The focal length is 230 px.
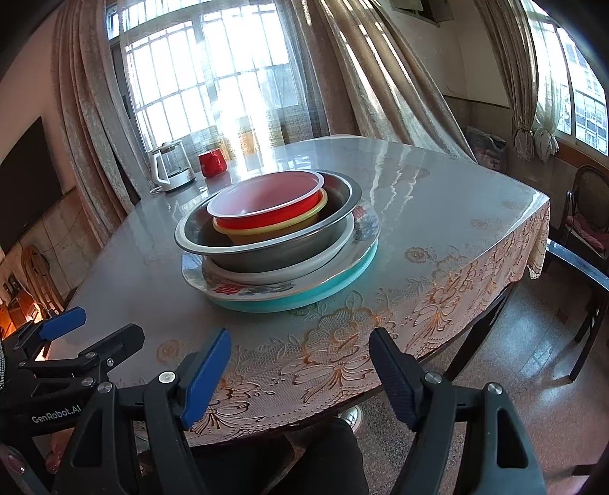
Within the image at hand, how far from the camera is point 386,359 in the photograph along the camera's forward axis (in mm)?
85

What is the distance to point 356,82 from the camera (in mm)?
869

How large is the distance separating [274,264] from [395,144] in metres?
0.72

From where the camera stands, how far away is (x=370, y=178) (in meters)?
0.41

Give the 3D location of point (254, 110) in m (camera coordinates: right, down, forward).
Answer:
(-0.245, -0.838, 1.043)

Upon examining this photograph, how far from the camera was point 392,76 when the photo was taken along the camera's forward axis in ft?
2.88

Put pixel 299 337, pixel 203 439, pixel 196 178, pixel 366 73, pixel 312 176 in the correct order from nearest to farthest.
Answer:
pixel 203 439 → pixel 299 337 → pixel 312 176 → pixel 196 178 → pixel 366 73

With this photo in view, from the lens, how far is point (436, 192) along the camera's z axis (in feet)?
1.06

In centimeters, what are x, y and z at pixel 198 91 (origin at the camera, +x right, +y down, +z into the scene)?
(-65.1, -111.9, 108.8)

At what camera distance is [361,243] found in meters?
0.18

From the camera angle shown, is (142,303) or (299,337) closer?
(299,337)

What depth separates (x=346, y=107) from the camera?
1033mm

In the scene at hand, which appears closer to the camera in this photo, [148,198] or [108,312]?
[108,312]

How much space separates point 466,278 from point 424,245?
62 mm

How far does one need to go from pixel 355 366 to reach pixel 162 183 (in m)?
0.78

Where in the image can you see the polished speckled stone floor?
(533, 366)

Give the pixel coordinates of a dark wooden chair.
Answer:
(586, 213)

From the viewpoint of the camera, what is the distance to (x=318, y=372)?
145 millimetres

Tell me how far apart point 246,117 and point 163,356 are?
4.127 feet
